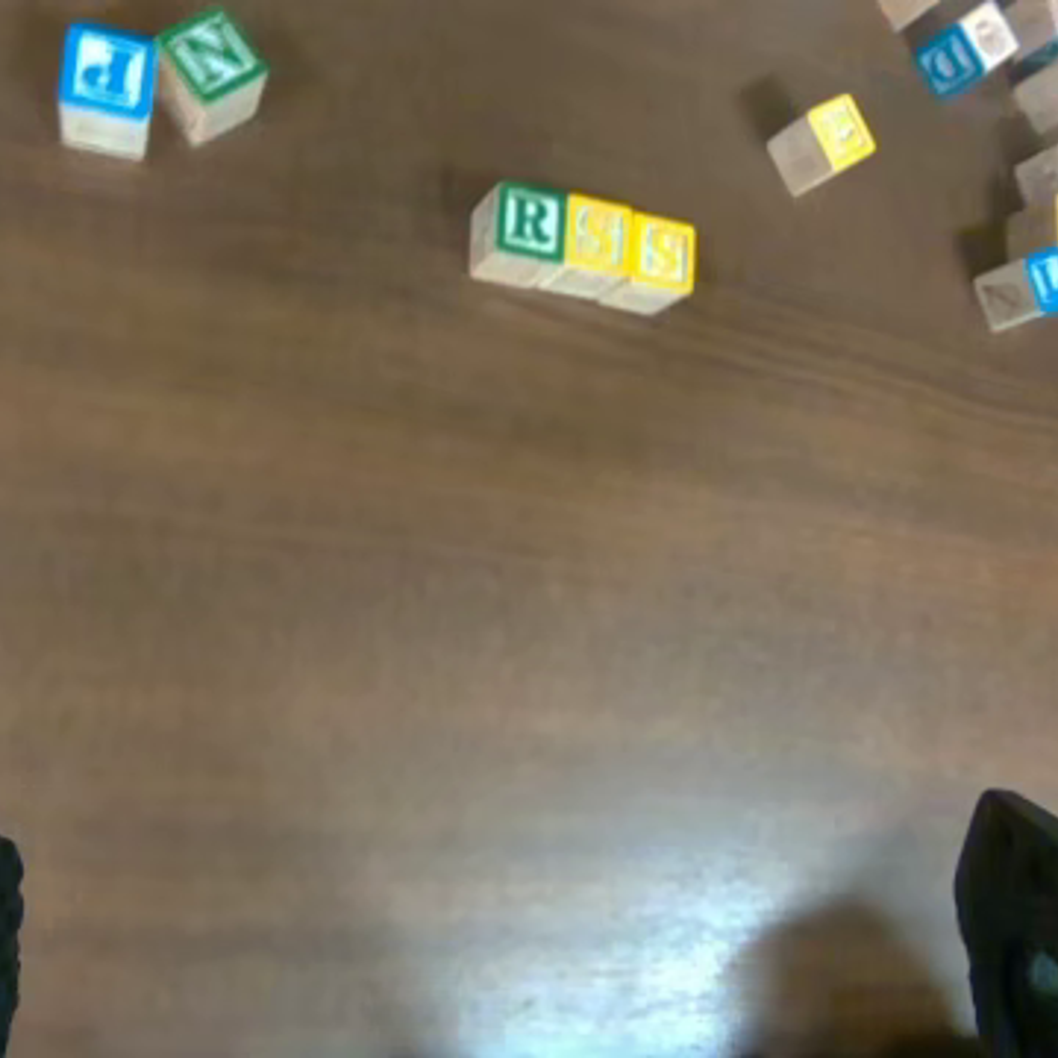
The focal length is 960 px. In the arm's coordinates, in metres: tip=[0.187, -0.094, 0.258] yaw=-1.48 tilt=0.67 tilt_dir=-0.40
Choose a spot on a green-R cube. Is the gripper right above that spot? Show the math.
Green-R cube: at (213, 69)
Spot straight below the gripper: (195, 706)
Error right in the picture ≈ -0.007 m
Error up in the picture ≈ 0.230 m
Picture right, in the arm's axes = (cos(yaw), sin(yaw)) = (cos(-1.48), sin(-1.48)) = (0.091, -0.996)
Picture up, in the arm's axes = (-sin(yaw), cos(yaw)) = (0.996, 0.091)
Move = error right * picture right + error up * picture up = -0.007 * (0.091, -0.996) + 0.230 * (0.996, 0.091) = (0.228, 0.028) m
Target = tip + move = (0.187, -0.094) + (0.228, 0.028) = (0.415, -0.066) m
Length of the move = sqrt(0.228^2 + 0.028^2) = 0.230 m
Lined up (within 0.02 m)? 0.230 >= 0.02, so no
